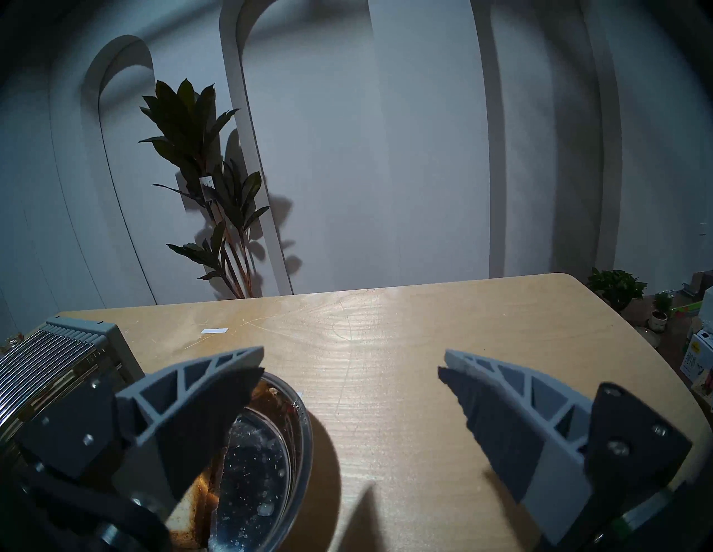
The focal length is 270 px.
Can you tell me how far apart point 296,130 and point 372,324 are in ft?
5.12

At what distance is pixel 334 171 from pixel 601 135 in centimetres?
162.7

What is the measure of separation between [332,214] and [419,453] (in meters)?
1.63

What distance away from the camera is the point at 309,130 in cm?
153.4

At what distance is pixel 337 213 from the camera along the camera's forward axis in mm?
1703

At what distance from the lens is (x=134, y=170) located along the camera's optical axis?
5.729 ft

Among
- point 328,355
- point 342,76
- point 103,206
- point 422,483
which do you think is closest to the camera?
point 422,483

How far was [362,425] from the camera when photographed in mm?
208

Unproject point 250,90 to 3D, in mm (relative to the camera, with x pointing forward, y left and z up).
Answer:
(1479, 613, 1116)

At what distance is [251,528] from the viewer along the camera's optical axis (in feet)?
0.46

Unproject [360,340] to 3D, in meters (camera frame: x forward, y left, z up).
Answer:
(0.311, -0.008, -0.073)

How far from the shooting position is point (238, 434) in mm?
213

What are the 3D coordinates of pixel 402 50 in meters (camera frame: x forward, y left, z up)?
(1.159, -0.236, 1.088)

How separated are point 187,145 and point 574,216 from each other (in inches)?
87.55

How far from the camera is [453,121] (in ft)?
4.12

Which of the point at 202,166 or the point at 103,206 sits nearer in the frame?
the point at 202,166

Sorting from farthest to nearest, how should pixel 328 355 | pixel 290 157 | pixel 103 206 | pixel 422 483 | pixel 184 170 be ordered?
pixel 103 206 → pixel 290 157 → pixel 184 170 → pixel 328 355 → pixel 422 483

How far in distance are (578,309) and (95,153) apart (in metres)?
2.74

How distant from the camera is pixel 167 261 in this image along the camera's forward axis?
2.00 m

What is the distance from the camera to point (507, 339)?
0.27 metres

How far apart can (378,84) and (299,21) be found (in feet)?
1.95

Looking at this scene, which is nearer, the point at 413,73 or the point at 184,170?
the point at 413,73

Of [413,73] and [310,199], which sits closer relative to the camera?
[413,73]
